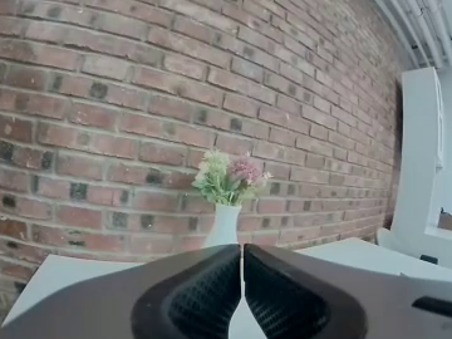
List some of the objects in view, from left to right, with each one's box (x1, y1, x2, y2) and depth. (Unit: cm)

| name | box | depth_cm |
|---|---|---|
| pink and white flower bouquet | [192, 149, 271, 206] | 39.9 |
| white flower vase | [203, 205, 241, 247] | 40.4 |

